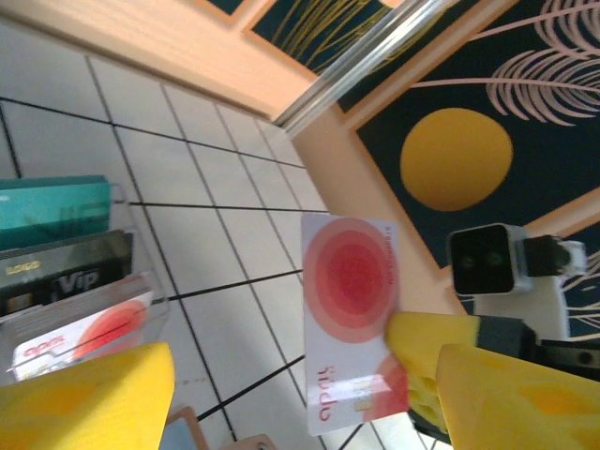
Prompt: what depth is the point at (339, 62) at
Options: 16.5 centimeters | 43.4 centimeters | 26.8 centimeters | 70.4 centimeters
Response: 70.4 centimeters

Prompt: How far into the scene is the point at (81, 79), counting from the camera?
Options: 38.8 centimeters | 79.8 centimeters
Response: 38.8 centimeters

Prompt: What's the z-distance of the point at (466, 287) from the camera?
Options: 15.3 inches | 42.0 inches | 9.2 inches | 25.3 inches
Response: 9.2 inches

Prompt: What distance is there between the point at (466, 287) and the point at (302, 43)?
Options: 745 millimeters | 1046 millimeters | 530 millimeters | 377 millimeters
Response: 530 millimeters

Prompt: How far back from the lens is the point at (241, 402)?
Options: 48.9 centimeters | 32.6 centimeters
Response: 32.6 centimeters

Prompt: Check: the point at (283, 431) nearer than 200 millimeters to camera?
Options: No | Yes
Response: No

